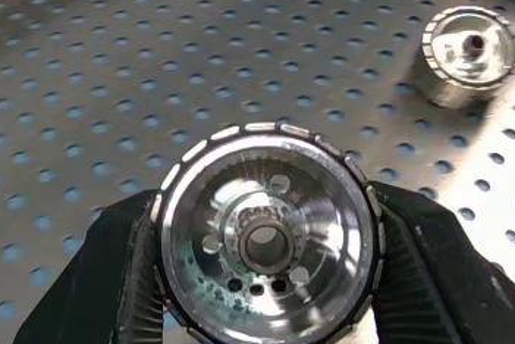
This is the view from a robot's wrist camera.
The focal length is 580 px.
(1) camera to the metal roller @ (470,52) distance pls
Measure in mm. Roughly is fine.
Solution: I'd say 245 millimeters.
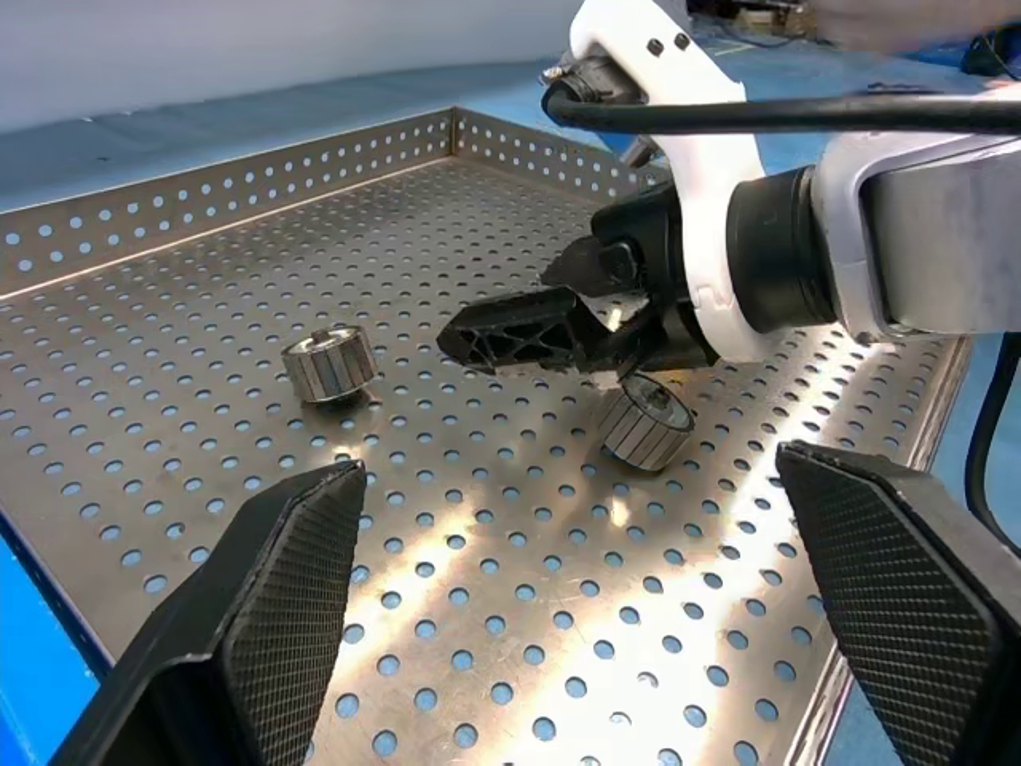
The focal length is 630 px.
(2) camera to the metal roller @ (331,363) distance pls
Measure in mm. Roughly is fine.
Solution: I'd say 254 millimeters.
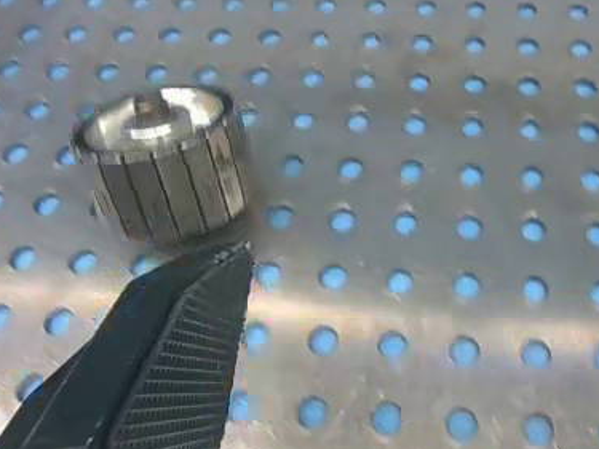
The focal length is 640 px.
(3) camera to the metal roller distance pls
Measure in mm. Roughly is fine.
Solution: I'd say 161 millimeters.
